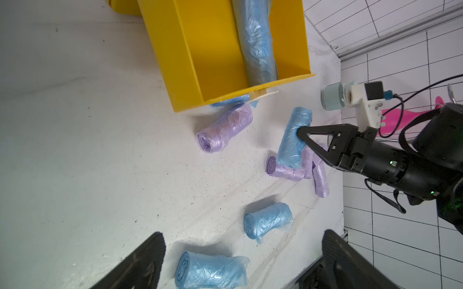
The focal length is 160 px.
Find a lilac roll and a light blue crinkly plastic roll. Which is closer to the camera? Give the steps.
Lilac roll: at (213, 137), depth ≈ 22.9 cm
Light blue crinkly plastic roll: at (270, 218), depth ≈ 30.8 cm
Comparison: 22.9 < 30.8
Closer to the camera: lilac roll
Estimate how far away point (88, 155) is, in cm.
16.8
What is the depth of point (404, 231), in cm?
55.3
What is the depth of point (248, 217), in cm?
29.7
